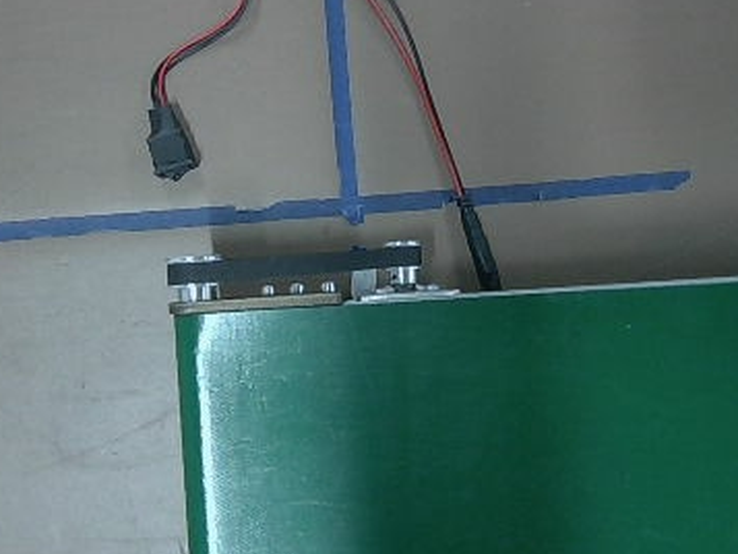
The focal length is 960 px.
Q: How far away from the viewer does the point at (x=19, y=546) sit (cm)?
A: Depth: 52.7 centimetres.
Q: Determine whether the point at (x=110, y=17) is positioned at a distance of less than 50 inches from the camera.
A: Yes.
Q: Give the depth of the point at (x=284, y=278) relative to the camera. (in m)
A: Its depth is about 0.466 metres.
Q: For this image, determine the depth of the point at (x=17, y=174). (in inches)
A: Roughly 20.3 inches from the viewpoint.
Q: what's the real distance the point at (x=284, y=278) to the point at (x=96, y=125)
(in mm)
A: Roughly 143 millimetres.
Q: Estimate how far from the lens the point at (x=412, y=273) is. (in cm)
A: That's 47.9 centimetres.
